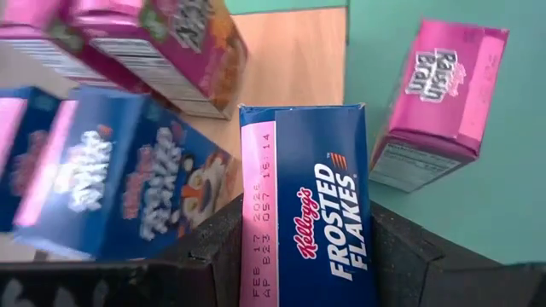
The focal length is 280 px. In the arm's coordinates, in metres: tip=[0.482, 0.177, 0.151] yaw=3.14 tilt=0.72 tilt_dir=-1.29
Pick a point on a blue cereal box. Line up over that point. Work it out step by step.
Blue cereal box: pixel (308, 265)
Going straight down, the gripper lands at: (300, 204)
Offset right in the image ≈ 0.006 m
Offset up in the image ≈ -0.021 m
Image right, in the arm's axes = (cos(yaw), sin(yaw)) = (cos(3.14), sin(3.14)) = (-1.000, 0.002)
Image up, in the arm's axes = (-sin(yaw), cos(yaw)) = (-0.002, -1.000)
Move = offset right * image right + offset up * image up = 0.006 * (-1.000, 0.002) + (-0.021) * (-0.002, -1.000) = (-0.006, 0.021) m
Target = tip + move = (0.482, 0.177) + (-0.006, 0.021) = (0.476, 0.198) m
Length of the move = sqrt((-0.006)^2 + 0.021^2) = 0.022 m
Lined up to begin with (within 0.02 m)? 0.022 >= 0.02, so no
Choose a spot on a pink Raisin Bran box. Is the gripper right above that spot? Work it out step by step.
Pink Raisin Bran box: pixel (429, 141)
Going straight down, the gripper lands at: (300, 204)
Offset right in the image ≈ 0.058 m
Offset up in the image ≈ 0.031 m
Image right, in the arm's axes = (cos(yaw), sin(yaw)) = (cos(3.14), sin(3.14)) = (-1.000, 0.002)
Image up, in the arm's axes = (-sin(yaw), cos(yaw)) = (-0.002, -1.000)
Move = offset right * image right + offset up * image up = 0.058 * (-1.000, 0.002) + 0.031 * (-0.002, -1.000) = (-0.058, -0.031) m
Target = tip + move = (0.482, 0.177) + (-0.058, -0.031) = (0.424, 0.146) m
Length of the move = sqrt((-0.058)^2 + (-0.031)^2) = 0.066 m
Lined up (within 0.02 m)? 0.066 >= 0.02, so no
